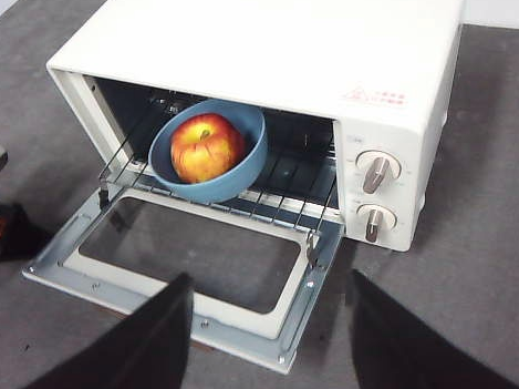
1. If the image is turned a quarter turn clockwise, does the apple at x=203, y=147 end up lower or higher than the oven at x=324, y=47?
higher
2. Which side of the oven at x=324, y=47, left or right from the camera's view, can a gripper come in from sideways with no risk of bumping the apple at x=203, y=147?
right
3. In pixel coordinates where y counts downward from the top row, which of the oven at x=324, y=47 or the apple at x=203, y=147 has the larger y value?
the apple
